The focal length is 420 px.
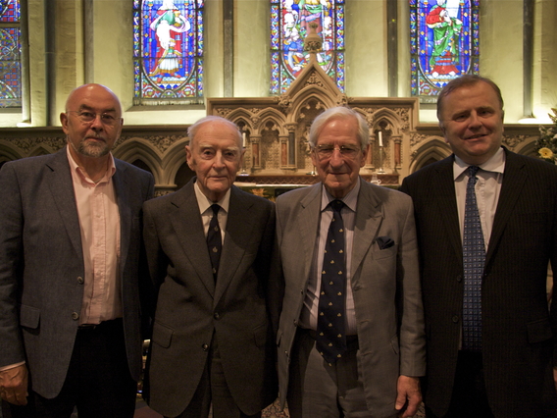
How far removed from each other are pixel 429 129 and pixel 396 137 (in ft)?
1.71

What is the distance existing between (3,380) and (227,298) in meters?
0.86

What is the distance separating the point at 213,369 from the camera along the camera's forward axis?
1.60m

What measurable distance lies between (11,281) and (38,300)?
0.12 metres

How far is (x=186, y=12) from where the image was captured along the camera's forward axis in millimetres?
7238

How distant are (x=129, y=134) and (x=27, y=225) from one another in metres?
5.12

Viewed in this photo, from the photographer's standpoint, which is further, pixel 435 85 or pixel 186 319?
pixel 435 85

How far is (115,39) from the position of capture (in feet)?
23.2

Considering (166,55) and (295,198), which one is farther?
(166,55)

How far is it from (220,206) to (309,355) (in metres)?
0.68

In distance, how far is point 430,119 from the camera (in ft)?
22.6

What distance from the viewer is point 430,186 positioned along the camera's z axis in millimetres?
1704

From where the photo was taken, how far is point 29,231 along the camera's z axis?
164cm

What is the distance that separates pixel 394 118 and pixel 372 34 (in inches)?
66.3

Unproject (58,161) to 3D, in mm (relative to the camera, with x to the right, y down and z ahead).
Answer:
(-907, -196, 1752)

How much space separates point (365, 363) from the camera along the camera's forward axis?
1504 mm

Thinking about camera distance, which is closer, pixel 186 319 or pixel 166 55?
pixel 186 319

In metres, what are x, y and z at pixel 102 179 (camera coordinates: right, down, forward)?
(-0.74, -0.13, 1.79)

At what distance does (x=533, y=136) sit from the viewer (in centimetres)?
611

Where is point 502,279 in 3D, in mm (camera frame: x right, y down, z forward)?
(802, 251, 1491)

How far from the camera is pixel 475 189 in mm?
1618
